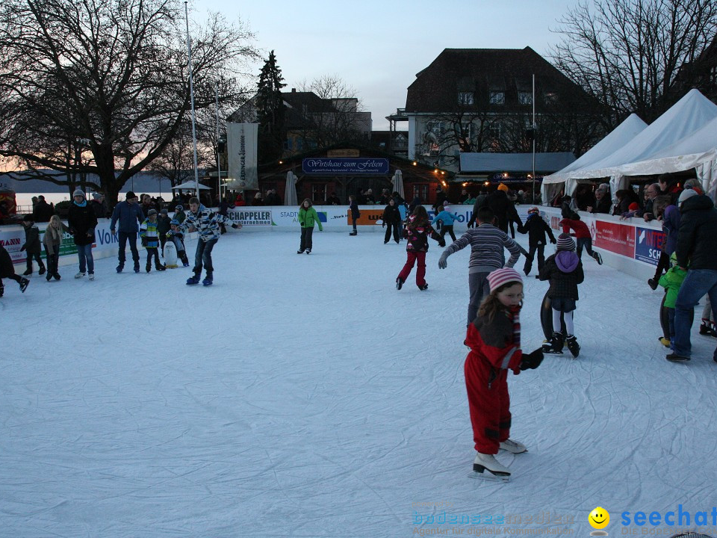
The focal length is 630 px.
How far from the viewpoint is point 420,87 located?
2115 inches

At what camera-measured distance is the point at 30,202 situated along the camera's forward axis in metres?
67.8

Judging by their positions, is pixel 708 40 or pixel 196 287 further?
pixel 708 40

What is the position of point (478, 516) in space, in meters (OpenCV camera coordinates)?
(0.57, 1.17, 2.98)

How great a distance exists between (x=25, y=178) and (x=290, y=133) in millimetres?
39793

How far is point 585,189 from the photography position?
20406mm

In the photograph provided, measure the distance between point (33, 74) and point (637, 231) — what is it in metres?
21.4

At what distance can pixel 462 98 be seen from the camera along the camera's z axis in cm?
4897

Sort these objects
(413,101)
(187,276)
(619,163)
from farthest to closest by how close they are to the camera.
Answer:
(413,101)
(619,163)
(187,276)

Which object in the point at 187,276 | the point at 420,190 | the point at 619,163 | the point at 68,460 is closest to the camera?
the point at 68,460

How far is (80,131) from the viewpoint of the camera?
22796mm

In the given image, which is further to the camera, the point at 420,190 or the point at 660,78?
the point at 420,190

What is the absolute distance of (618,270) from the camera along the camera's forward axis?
39.9 ft

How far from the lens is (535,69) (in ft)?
177

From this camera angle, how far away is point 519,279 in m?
3.32

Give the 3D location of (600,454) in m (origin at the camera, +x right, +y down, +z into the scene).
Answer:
(1.41, 1.08, 3.68)

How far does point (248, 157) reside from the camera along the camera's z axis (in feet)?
84.3

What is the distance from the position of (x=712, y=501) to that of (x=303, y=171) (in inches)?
1005

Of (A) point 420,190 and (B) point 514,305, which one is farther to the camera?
(A) point 420,190

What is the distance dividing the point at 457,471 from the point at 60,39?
24924 millimetres

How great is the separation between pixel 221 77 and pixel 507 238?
23473 mm

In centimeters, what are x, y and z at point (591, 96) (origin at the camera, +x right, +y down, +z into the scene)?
(1047, -775, 2833)

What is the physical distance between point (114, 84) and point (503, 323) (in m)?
24.6
